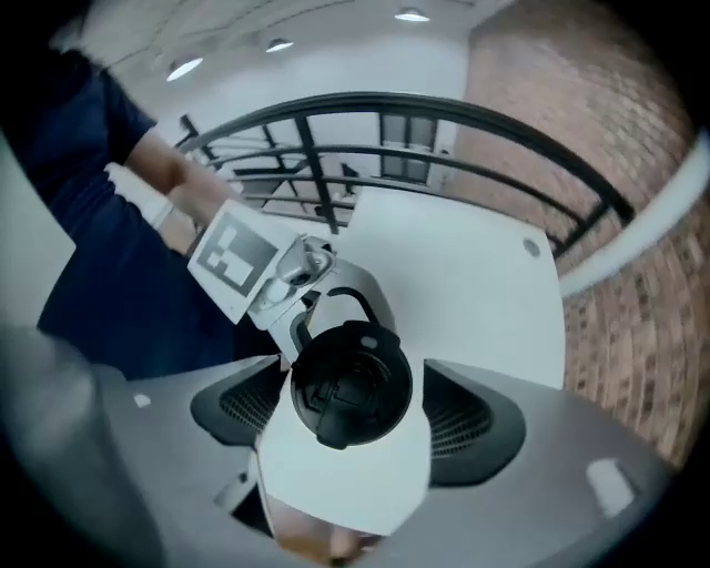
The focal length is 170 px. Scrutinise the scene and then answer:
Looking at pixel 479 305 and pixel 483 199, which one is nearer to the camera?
pixel 479 305

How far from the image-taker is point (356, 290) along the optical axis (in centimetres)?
14.8

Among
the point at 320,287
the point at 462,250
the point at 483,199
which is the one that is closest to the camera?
the point at 320,287

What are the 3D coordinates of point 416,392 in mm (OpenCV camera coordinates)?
(111, 196, 254)

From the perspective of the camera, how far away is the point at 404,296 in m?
0.326

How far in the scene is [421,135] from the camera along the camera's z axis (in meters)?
3.294

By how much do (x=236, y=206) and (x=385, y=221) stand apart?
36.0 centimetres

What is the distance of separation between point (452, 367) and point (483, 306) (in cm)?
32.4

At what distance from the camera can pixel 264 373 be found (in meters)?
0.069

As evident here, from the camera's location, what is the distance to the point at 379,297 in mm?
152

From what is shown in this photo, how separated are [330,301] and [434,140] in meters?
5.162

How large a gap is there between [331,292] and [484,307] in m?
0.330

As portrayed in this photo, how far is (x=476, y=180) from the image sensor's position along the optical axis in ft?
6.870

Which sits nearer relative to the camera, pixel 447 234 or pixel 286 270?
pixel 286 270

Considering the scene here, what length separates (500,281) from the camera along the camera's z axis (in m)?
0.313

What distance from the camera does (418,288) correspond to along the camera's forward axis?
329 millimetres

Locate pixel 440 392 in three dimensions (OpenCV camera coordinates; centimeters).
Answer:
(4.0, 5.1, 6.3)
